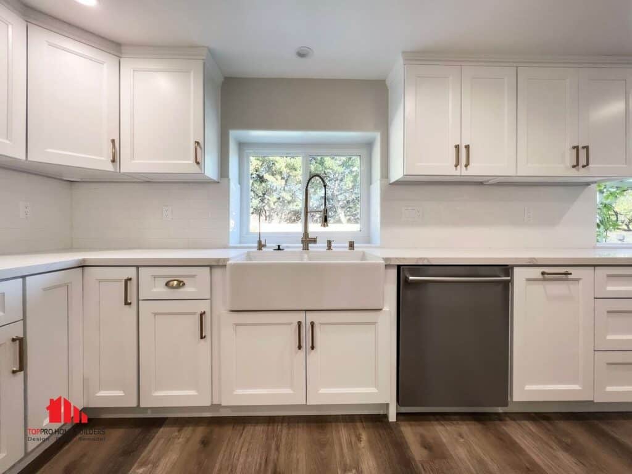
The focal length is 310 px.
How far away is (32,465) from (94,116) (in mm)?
1694

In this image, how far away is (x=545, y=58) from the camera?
190 centimetres

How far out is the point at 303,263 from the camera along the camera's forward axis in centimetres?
151

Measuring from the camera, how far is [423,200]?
7.38 ft

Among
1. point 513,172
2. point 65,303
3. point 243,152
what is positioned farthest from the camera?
point 243,152

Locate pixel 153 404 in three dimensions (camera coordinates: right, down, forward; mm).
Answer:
(-822, 850, 1569)

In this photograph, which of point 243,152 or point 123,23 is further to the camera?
point 243,152

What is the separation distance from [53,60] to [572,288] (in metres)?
2.93

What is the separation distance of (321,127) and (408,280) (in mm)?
1293

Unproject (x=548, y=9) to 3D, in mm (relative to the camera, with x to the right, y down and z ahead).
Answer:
(1153, -1126, 1531)

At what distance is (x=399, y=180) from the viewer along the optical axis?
6.88 feet

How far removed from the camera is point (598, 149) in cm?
192

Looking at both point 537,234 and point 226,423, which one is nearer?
point 226,423

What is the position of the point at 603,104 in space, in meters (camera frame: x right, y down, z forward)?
(1.78, -0.82, 1.91)

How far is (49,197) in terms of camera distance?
1.96 m

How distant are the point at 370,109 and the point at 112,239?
2.05m

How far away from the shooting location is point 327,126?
7.38ft

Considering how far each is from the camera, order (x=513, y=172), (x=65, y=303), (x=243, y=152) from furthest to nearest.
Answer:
(x=243, y=152), (x=513, y=172), (x=65, y=303)

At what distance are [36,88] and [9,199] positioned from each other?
25.0 inches

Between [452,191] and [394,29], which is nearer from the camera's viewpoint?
[394,29]

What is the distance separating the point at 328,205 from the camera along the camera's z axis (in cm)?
253

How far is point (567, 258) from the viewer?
161 centimetres

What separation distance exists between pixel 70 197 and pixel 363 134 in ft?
6.93
